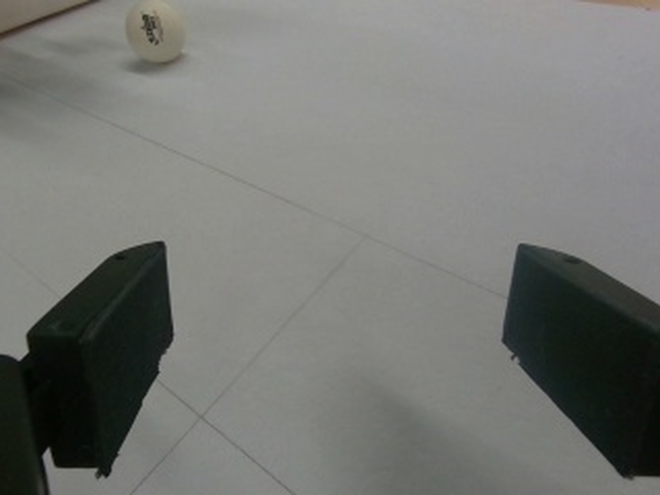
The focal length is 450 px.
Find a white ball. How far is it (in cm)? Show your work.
Pixel: (155, 25)
Endpoints: (126, 30), (184, 30)
Span in pixels = 184 − 126 = 58 px
Real span ≈ 3.7 cm
Depth = focal length × real span / span in pixels = 450 × 3.7 / 58 = 28.7 cm
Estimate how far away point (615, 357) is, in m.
0.071
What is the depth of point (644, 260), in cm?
16.4
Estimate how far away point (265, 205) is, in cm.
20.2
